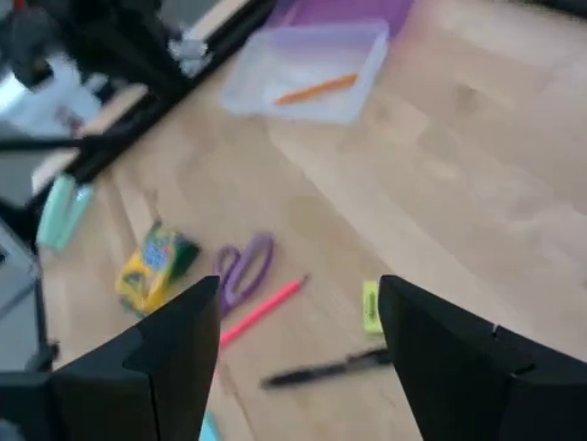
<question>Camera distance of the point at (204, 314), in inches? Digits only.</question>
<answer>3.3</answer>
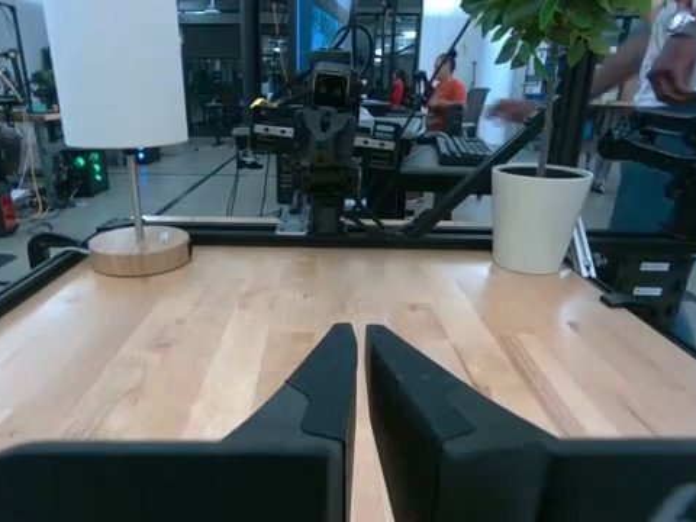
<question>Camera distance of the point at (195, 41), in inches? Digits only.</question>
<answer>166.3</answer>
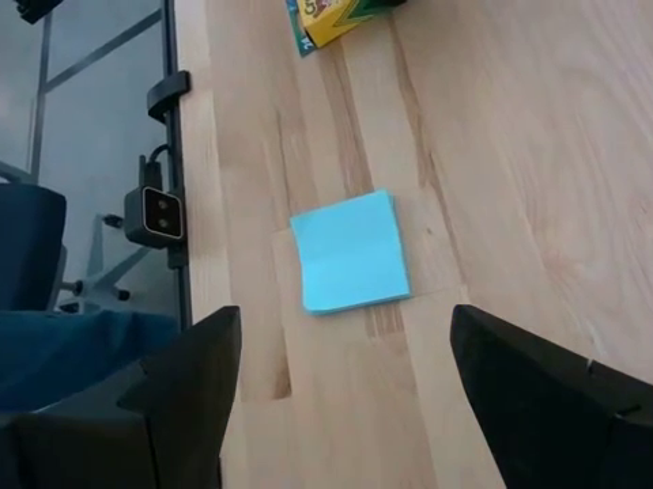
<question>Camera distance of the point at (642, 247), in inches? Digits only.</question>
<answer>10.1</answer>
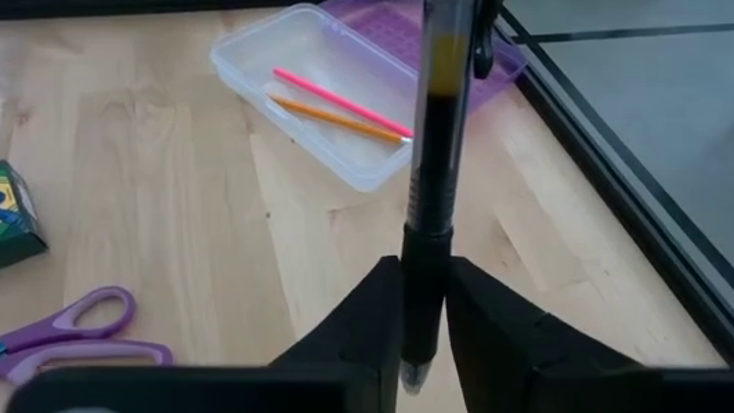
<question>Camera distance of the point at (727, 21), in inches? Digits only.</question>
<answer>99.8</answer>
